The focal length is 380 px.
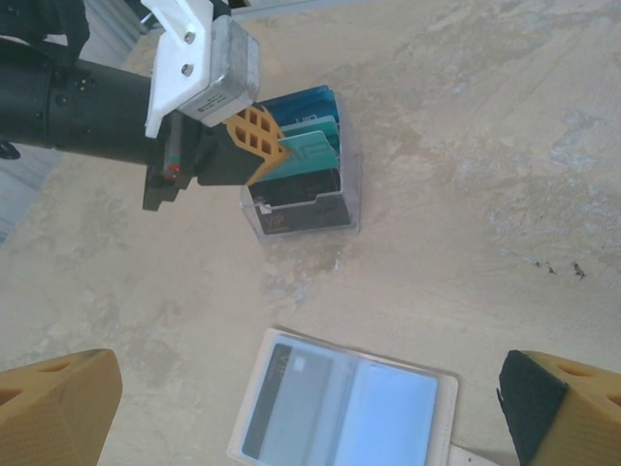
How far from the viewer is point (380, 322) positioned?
30.8 cm

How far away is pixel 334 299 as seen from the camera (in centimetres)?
33.3

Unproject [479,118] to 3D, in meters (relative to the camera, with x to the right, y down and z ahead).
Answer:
(0.160, -0.104, 0.355)

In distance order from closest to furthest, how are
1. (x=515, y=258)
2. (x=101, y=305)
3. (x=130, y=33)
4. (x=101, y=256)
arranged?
(x=515, y=258) → (x=101, y=305) → (x=101, y=256) → (x=130, y=33)

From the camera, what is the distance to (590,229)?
276mm

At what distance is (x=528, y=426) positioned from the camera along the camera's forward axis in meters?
0.08

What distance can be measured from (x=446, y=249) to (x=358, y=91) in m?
0.22

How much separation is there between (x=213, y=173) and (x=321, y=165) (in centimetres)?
10.1

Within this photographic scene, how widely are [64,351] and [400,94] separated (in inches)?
18.75

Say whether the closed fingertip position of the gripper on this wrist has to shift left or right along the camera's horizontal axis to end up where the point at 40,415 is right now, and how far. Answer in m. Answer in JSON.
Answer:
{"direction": "left", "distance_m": 0.049}

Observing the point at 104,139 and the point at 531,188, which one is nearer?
the point at 104,139

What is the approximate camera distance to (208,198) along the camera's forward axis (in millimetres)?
455

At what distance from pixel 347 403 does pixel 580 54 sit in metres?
0.37

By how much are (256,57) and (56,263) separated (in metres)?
0.47

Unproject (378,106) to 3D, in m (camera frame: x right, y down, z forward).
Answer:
(0.076, -0.135, 0.413)

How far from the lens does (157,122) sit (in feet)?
0.69

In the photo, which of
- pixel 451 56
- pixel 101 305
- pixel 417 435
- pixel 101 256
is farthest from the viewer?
pixel 101 256

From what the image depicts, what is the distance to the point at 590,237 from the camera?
0.27 meters

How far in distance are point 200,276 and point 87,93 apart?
0.23 meters

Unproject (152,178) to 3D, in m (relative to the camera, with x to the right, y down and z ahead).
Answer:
(-0.098, -0.033, 0.239)

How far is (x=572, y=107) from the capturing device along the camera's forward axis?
32.4cm

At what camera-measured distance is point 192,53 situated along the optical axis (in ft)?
0.61

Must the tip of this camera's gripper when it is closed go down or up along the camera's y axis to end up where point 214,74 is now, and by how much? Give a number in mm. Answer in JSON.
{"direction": "up", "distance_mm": 109}

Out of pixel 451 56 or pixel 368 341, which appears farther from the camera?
pixel 451 56

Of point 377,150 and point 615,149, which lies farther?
point 377,150

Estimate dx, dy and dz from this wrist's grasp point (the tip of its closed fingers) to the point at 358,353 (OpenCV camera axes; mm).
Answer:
(39, 64, 209)

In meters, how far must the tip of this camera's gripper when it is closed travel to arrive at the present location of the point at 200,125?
0.18
